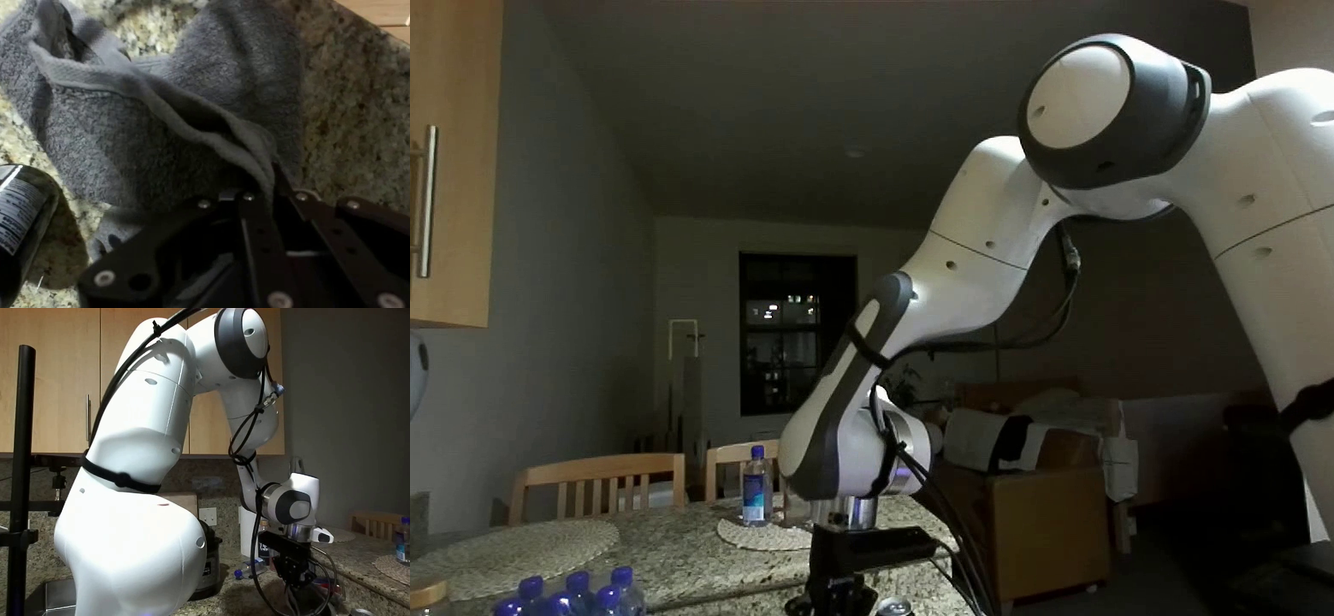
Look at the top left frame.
1. Camera distance of the spot at pixel (96, 211) in cm?
29.3 cm
2. For this image, determine the depth of the spot at pixel (305, 183). (Unit: cm)
32.6 cm
3. Find which of the spot at pixel (307, 211) and the dark can seen at (11, 218) lies farther from the camera.
the dark can seen at (11, 218)
4. Could you estimate how far the spot at pixel (321, 21) is from the camera in cm?
27.5 cm
5. Which sits further from the lens, the spot at pixel (390, 148) or the spot at pixel (175, 34)?
the spot at pixel (390, 148)
6. Tell me how far into the scene the spot at pixel (119, 251) sits, measured from the camera. (Unit: cm)
9.4 cm
7. distance the spot at pixel (96, 211) and the spot at pixel (390, 148)
(Unit: cm)
30.8 cm
